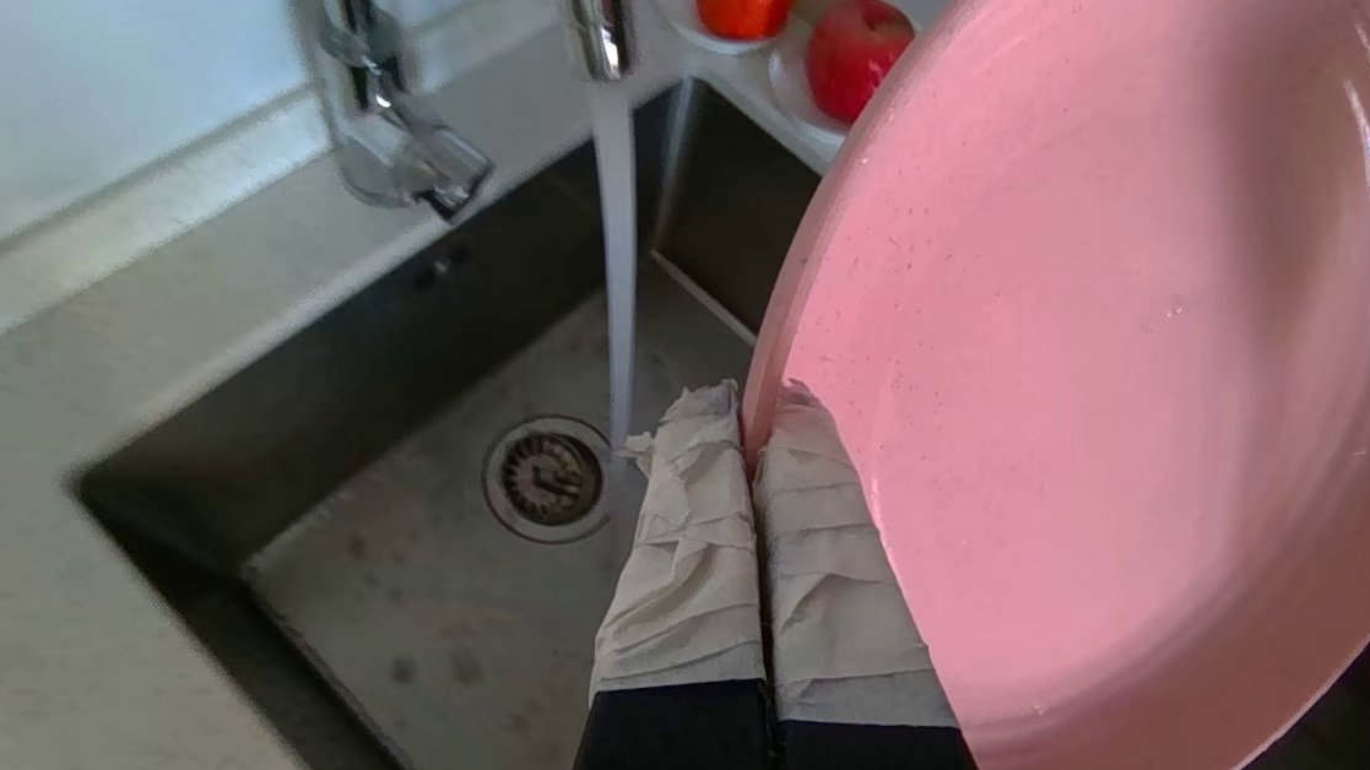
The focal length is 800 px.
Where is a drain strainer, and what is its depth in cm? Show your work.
Pixel: (546, 455)
Edge pixels: (483, 478), (602, 480)
Apparent span = √((602 − 483)² + (480 − 478)²) = 119 px
Real span ≈ 9.5 cm
Depth = focal length × real span ÷ apparent span = 800 × 9.5 ÷ 119 = 63.9 cm
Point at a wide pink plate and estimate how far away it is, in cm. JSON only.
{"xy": [1108, 308], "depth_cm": 17.6}
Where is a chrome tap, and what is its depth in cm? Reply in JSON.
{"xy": [410, 163], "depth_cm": 42.3}
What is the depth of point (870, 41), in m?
0.544
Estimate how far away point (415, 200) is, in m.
0.488
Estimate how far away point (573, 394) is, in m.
0.676
